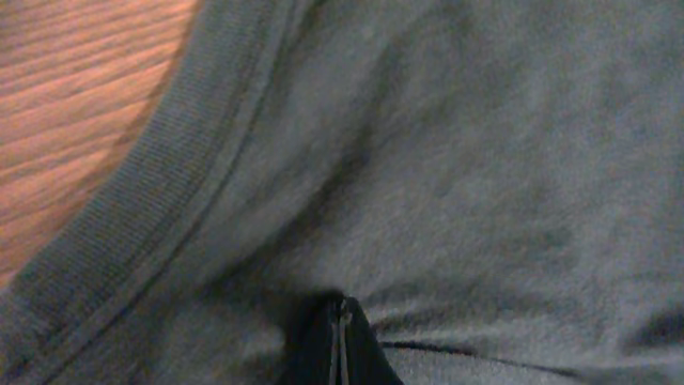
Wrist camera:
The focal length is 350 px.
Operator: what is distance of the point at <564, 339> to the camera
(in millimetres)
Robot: The camera sees the point at <564, 339> at a depth of 112 millimetres.
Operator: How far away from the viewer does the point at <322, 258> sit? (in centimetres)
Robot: The distance between the lens and the point at <322, 258> is 10.0 centimetres.
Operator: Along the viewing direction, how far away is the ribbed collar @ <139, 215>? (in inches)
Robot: The depth of the ribbed collar @ <139, 215> is 3.7 inches.
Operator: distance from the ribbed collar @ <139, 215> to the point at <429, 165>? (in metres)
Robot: distance from the ribbed collar @ <139, 215> to the point at <429, 165> is roughly 0.086 metres
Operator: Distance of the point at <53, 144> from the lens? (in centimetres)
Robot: The point at <53, 144> lies at roughly 9.4 centimetres from the camera.
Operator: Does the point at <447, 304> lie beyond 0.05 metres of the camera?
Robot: Yep.
